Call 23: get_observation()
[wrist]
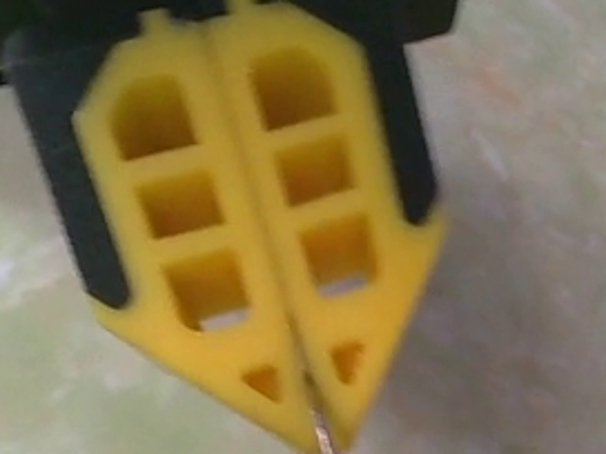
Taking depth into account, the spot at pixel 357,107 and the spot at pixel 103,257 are four centimetres apart.
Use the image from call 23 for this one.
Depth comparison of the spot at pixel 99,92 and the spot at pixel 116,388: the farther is the spot at pixel 116,388.
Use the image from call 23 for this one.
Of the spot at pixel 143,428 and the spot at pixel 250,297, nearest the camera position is the spot at pixel 250,297.
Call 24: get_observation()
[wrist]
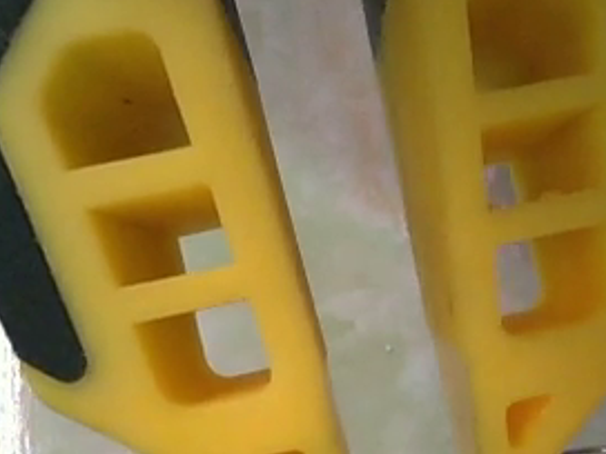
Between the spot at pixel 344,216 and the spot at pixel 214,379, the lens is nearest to the spot at pixel 214,379.
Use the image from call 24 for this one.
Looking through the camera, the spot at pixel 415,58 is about eight centimetres away.
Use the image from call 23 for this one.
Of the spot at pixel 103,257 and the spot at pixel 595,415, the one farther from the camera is the spot at pixel 595,415.
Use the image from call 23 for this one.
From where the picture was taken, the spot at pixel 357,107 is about twelve centimetres away.
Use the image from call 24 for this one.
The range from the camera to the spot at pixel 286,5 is thirty-four centimetres.
